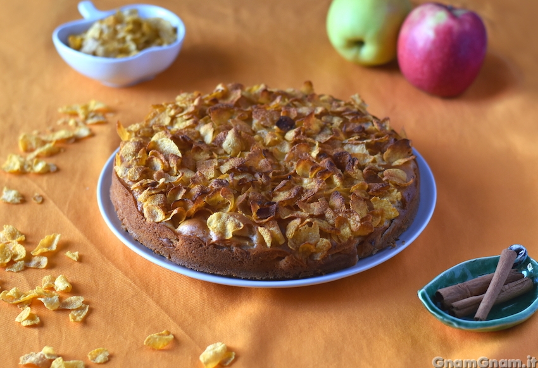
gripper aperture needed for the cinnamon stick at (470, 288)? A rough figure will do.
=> 11 mm.
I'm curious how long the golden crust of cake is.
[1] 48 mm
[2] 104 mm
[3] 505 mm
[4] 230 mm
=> [4]
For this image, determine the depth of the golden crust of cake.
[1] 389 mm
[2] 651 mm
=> [2]
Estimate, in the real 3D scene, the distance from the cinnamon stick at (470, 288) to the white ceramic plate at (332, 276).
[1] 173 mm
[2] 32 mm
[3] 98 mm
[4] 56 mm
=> [3]
